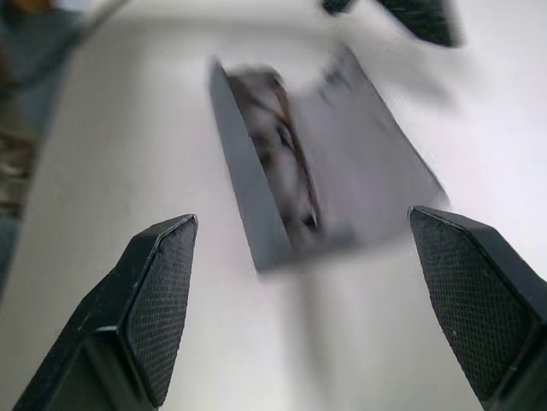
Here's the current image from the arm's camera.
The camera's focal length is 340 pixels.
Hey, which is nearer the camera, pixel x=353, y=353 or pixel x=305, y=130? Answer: pixel x=353, y=353
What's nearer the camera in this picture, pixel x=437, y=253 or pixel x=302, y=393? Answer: pixel x=437, y=253
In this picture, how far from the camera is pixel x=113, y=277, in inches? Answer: 2.5 inches
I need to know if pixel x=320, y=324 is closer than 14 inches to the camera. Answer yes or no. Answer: yes
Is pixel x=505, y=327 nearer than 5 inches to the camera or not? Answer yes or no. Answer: yes
